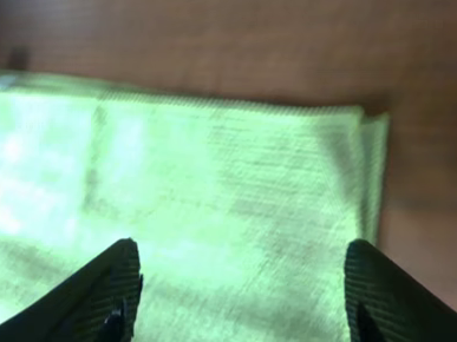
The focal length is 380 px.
The green cloth near (74, 164) sits 6.4 inches from the gripper's fingertips.
